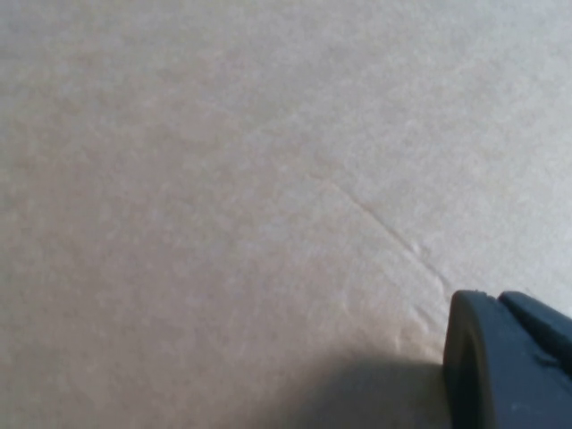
Prompt: Camera-to-surface at x=366, y=326 range in cm? A rough figure will do.
Response: The camera is 13 cm from the surface at x=366, y=326.

Prompt: Between the surface at x=253, y=47 and the surface at x=357, y=378, which is further from where the shot was taken?
Response: The surface at x=253, y=47 is more distant.

Prompt: What's the additional depth of the surface at x=559, y=226 compared with the surface at x=290, y=232 in cm? A rough figure will do.
Response: Roughly 2 cm farther from the camera.

Prompt: Estimate depth: the surface at x=111, y=94. (in cm) A rough figure will do.
Response: Estimated at 16 cm.

